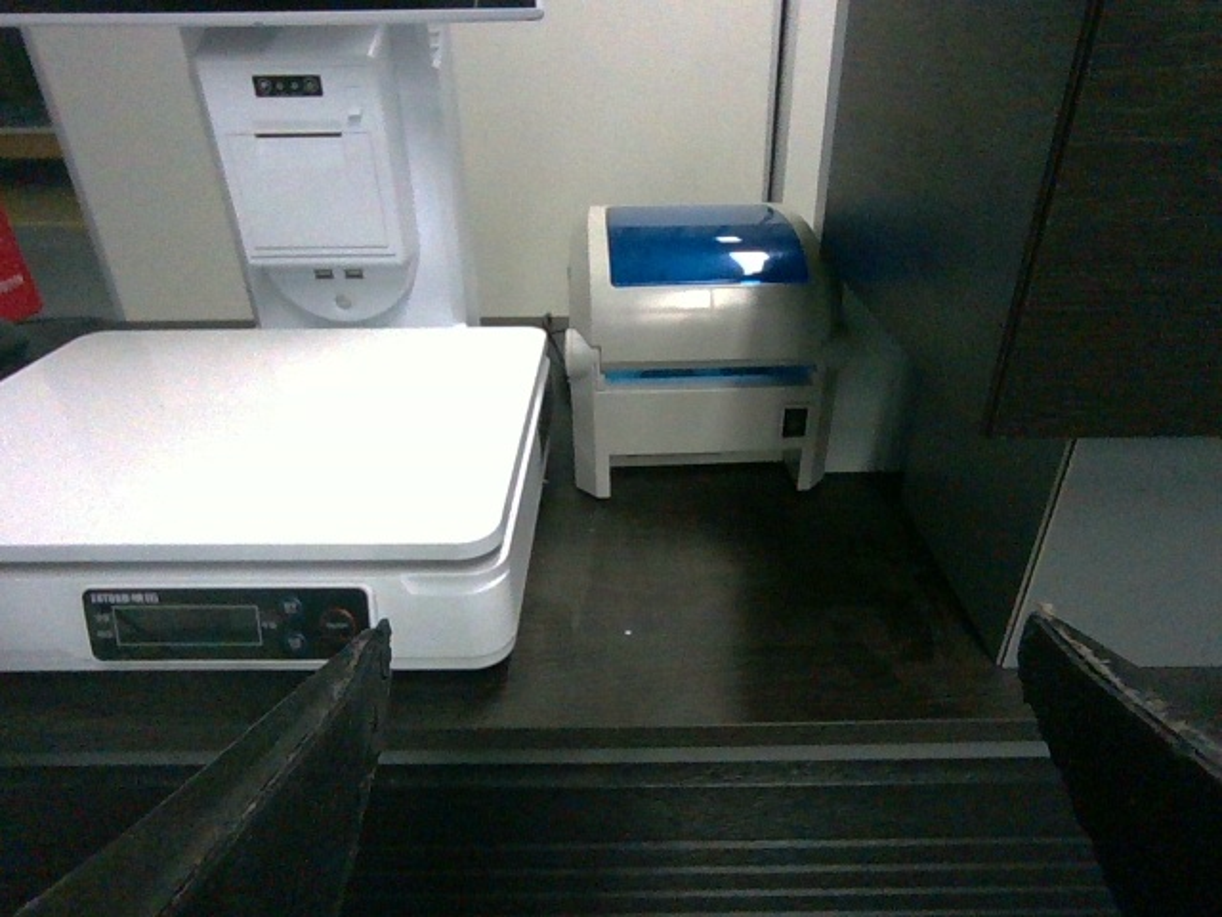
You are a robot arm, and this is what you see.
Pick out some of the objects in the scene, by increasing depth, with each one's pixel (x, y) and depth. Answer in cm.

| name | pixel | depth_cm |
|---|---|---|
| dark wood cabinet | [1028, 195] | 23.7 |
| white label printer | [694, 335] | 48.0 |
| white wall-mounted device | [335, 163] | 55.4 |

